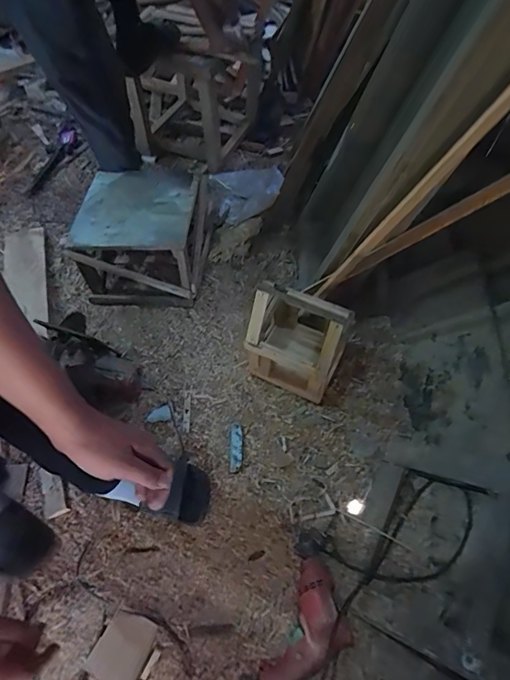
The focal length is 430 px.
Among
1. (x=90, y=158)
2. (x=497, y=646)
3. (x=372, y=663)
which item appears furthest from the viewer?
(x=90, y=158)

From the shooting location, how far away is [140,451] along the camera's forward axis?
468 millimetres

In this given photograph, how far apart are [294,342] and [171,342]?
336mm

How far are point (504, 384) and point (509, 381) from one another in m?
0.012

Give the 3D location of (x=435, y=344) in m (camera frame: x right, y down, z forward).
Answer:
(0.453, 0.012, 1.089)

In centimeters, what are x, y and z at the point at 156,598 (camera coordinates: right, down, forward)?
(-19.8, 52.3, 87.9)

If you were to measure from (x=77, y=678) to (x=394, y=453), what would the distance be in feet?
2.513

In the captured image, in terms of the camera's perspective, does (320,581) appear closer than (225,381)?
Yes

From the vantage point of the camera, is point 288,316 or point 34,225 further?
point 34,225

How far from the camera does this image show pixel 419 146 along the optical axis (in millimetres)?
1090

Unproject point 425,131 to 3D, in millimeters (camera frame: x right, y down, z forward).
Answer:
(402, -490, 1024)

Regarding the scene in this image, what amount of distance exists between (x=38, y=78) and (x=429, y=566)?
7.716 ft

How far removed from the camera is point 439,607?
0.803m

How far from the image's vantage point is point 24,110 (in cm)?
187.3

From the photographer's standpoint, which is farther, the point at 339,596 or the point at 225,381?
the point at 225,381

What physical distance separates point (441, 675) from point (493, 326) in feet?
2.289

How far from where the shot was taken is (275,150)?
1.741 m

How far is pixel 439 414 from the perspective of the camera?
39.56 inches

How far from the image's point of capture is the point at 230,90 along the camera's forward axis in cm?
183.9

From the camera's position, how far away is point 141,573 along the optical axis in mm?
906

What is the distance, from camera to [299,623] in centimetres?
82.0

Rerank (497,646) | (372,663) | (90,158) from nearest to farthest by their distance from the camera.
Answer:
(497,646)
(372,663)
(90,158)

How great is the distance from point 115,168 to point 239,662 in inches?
48.08
